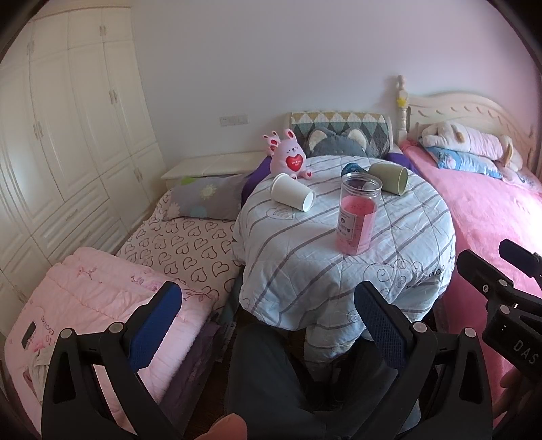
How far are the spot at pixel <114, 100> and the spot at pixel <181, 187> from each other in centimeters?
It's about 114cm.
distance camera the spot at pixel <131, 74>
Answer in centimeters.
I'd estimate 132cm.
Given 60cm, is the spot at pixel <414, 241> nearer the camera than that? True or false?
True
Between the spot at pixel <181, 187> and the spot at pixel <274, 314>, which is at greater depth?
The spot at pixel <181, 187> is deeper.
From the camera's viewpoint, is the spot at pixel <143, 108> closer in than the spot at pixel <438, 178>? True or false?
False
